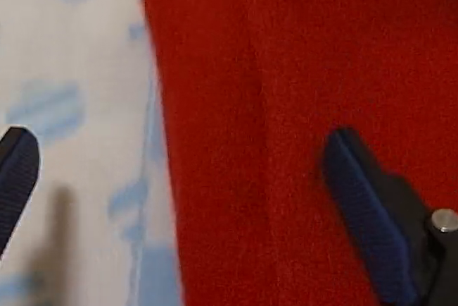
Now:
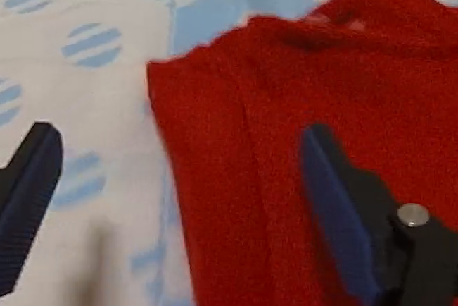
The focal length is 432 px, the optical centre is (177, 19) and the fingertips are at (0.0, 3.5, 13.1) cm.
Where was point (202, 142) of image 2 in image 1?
[188, 58]
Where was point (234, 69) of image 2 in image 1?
out of view
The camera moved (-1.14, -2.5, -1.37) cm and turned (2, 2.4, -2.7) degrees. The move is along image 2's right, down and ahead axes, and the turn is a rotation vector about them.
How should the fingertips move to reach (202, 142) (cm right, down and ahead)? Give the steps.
Match in image 1: (188, 58)
Lens distortion: small
Corrected for the turn = (188, 58) rotated by (-2, -2.4, 2.7) degrees = (168, 73)
Parallax in y = 73 - 142 = -69 px
Pixels from centre = 73 - 19 = 54 px
Depth = (focal length * move down - pixels from centre * move ahead) / parallax = (432 * (-2.5) - 54 * (-1.37)) / (-69) = (-1080 - (-73.98)) / (-69) = -1006.02 / (-69) = 14.6 cm
Right of the camera = (x - centre x) * depth / focal length = (202 - 177) * 14.6 / 432 = 0.8 cm
Down from the camera = (y - centre y) * depth / focal length = (142 - 19) * 14.6 / 432 = 4.2 cm
From the fingertips = (right, down, depth) - fingertips = (0.8, 4.2, 14.6) - (0.0, 3.5, 13.1) = (0.8, 0.7, 1.5) cm
Between the fingers? maybe
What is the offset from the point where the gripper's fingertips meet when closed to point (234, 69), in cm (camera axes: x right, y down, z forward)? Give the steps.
Match in image 1: out of view, so can't triangulate
Depth by eye ~ 16.3 cm
Right of the camera = (x - centre x) * depth / focal length = (234 - 177) * 16.3 / 432 = 2.2 cm
Down from the camera = (y - centre y) * depth / focal length = (69 - 19) * 16.3 / 432 = 1.9 cm
From the fingertips = (right, down, depth) - fingertips = (2.2, 1.9, 16.3) - (0.0, 3.5, 13.1) = (2.2, -1.6, 3.2) cm
Between the fingers? no
